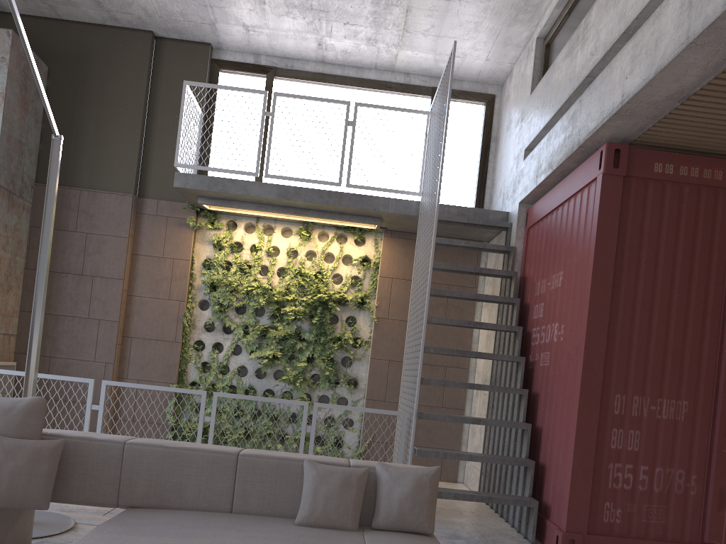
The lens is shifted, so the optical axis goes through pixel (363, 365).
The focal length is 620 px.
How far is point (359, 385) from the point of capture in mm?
7742

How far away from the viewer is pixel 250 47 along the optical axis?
7578mm

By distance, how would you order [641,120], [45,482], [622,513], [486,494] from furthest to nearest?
[486,494] > [622,513] > [641,120] > [45,482]

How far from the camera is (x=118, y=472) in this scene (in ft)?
11.1

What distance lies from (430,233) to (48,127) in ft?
16.3

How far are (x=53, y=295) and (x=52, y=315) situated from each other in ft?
0.80

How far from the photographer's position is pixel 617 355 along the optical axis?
460 cm

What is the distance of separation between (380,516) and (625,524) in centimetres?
227

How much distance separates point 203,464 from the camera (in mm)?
3407

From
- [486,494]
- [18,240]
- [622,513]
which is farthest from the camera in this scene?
[18,240]

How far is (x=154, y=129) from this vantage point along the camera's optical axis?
24.8 ft

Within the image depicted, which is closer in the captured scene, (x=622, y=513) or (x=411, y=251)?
(x=622, y=513)

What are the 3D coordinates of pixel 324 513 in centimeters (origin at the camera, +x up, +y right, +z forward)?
(-77, -20, 326)

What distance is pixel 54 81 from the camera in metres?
7.39

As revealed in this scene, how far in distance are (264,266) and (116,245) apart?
1747mm

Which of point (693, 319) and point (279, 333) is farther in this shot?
point (279, 333)

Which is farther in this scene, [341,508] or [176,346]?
[176,346]

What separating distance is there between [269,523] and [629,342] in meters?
2.99

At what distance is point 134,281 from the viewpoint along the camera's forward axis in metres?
7.51

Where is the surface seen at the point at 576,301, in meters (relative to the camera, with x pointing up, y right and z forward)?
(0.50, 1.67, 4.88)

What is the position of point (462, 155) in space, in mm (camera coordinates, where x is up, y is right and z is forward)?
(2656, 1258, 7851)

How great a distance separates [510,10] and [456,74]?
144 cm

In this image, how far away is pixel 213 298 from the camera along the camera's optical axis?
7.63 m
